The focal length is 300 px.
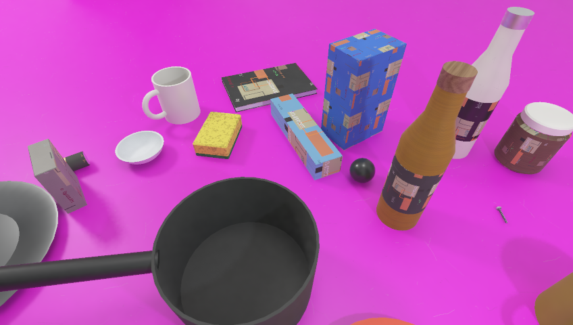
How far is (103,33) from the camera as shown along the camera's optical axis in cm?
89.4

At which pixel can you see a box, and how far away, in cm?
(359, 86), 45.4 cm

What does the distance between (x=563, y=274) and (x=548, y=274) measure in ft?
0.061

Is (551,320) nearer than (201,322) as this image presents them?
No

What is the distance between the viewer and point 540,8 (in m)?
1.008

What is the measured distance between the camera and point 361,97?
47.3cm

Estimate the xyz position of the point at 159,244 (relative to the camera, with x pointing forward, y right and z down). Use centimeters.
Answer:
(31.7, -13.3, 8.6)

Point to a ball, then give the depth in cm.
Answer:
(362, 170), 46.2 cm

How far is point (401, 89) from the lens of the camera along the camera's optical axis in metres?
0.676

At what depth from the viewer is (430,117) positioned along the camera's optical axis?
1.029ft

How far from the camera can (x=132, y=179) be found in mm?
498

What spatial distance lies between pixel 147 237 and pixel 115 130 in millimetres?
268

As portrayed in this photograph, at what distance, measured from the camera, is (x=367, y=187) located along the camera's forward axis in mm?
483

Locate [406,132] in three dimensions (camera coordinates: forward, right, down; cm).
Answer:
(34.7, 13.7, -3.4)

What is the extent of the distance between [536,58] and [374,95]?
586 mm

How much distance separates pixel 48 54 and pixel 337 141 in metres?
0.804

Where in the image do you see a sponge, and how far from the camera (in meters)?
(218, 135), 0.528 meters

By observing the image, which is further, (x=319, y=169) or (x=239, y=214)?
(x=319, y=169)

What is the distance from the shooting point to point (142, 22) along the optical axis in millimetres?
951

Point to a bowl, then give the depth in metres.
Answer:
(140, 147), 0.546 metres

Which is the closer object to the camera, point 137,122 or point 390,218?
point 390,218
